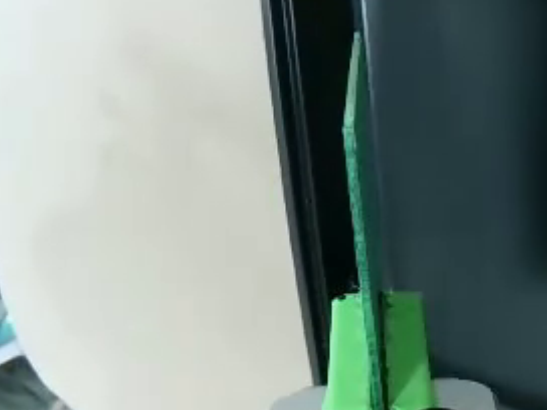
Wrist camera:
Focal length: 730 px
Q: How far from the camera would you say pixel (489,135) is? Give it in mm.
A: Somewhere near 201 millimetres.
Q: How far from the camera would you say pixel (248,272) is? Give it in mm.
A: Somewhere near 322 millimetres.
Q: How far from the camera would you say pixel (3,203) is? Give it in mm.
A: Somewhere near 544 millimetres.
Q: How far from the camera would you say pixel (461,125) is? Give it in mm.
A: Somewhere near 207 millimetres.
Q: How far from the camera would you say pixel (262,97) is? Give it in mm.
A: Somewhere near 271 millimetres.
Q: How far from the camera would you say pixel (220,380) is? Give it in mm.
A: Somewhere near 382 millimetres.
